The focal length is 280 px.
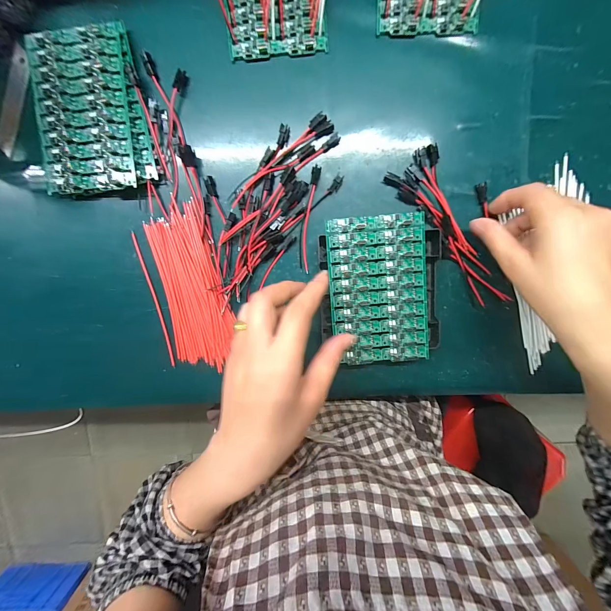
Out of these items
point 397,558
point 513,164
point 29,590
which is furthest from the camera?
point 29,590

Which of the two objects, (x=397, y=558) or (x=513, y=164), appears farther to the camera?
(x=513, y=164)

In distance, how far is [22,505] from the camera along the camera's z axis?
1168 millimetres

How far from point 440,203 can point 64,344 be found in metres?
0.60

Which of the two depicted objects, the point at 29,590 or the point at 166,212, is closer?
the point at 166,212

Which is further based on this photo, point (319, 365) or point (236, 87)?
point (236, 87)

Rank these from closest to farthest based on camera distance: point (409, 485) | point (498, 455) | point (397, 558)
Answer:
point (397, 558), point (409, 485), point (498, 455)

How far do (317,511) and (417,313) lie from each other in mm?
185

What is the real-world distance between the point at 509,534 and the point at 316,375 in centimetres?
17.4

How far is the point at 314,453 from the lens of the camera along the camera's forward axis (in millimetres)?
282

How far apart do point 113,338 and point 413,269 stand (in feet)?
1.86

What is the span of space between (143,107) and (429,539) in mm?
425

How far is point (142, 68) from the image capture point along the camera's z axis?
0.26 m

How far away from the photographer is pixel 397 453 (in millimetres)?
272

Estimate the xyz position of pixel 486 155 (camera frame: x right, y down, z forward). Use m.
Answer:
(0.176, -0.146, 0.271)

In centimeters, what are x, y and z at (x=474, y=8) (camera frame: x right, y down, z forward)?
(14.9, -26.2, 24.7)

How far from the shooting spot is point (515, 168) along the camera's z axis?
0.27m

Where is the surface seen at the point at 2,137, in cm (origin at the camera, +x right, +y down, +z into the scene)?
(-29.3, -16.3, 27.1)

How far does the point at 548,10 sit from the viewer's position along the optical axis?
10.03 inches

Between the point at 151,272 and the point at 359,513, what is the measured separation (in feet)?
0.93

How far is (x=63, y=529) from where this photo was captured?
1177mm

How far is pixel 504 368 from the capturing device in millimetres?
301

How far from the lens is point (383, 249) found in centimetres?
26.2
